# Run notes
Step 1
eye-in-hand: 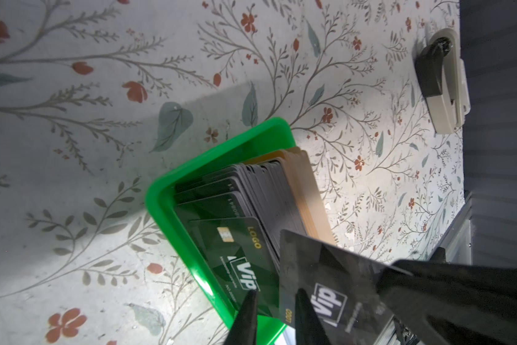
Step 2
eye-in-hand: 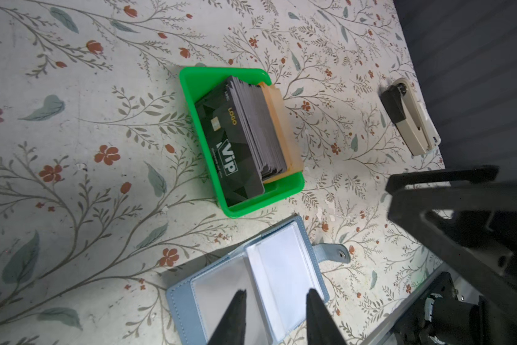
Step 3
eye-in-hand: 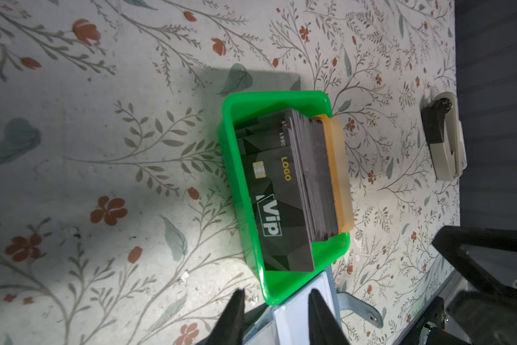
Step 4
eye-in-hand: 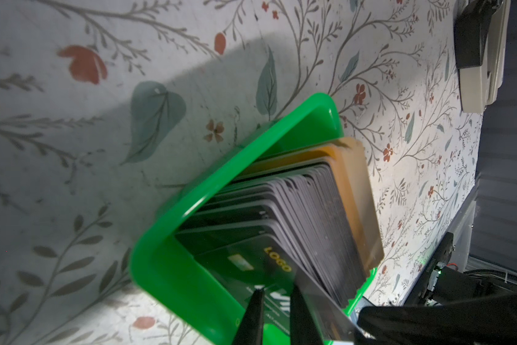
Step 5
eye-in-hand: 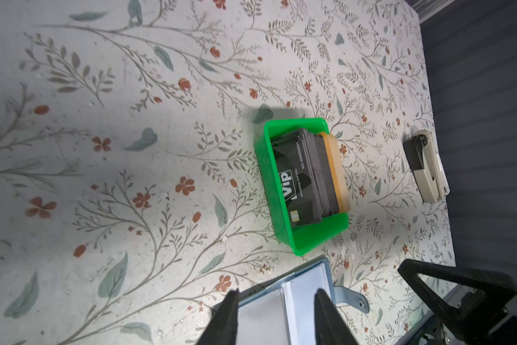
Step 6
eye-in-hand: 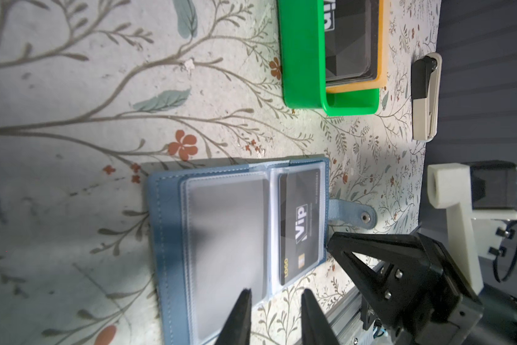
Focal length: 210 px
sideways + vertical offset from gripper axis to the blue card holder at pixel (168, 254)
Needs 5.3 centimeters left and 1.0 centimeters up to point at the blue card holder at pixel (168, 254).

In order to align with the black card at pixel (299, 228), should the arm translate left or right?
Right.

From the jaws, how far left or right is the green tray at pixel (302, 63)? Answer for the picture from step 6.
Roughly 1.9 centimeters right.

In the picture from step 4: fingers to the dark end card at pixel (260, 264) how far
My estimate: 2.3 centimeters.

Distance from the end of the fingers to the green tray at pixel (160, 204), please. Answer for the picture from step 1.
The green tray at pixel (160, 204) is 7.0 centimeters away.

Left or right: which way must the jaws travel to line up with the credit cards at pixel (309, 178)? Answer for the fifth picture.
Right for the credit cards at pixel (309, 178).

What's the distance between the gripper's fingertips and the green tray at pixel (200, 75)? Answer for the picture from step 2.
18.6 centimeters, roughly.

